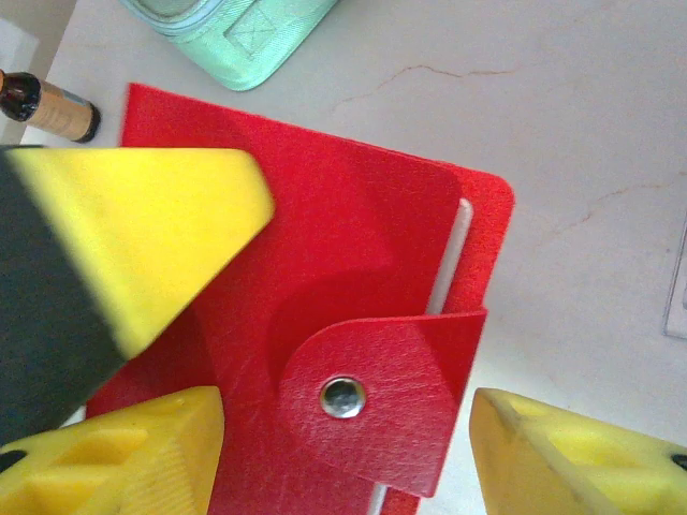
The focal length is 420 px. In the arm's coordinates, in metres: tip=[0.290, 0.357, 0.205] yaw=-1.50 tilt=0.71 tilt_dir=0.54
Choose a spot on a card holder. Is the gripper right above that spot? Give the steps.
Card holder: at (354, 247)
Spot straight below the gripper: (347, 408)
Gap right in the picture ≈ 0.004 m
Gap up in the picture ≈ 0.035 m
Picture right, in the arm's axes = (cos(yaw), sin(yaw)) = (cos(-1.50), sin(-1.50)) = (0.071, -0.997)
Picture up, in the arm's axes = (-sin(yaw), cos(yaw)) = (0.997, 0.071)
Move = gap right × picture right + gap up × picture up = 0.004 × (0.071, -0.997) + 0.035 × (0.997, 0.071) = (0.035, -0.002) m
New position = tip + move = (0.290, 0.357) + (0.035, -0.002) = (0.325, 0.355) m
Length of the move = √(0.035² + (-0.002)²) = 0.035 m
Lined up (within 0.02 m)? 0.035 ≥ 0.02, so no
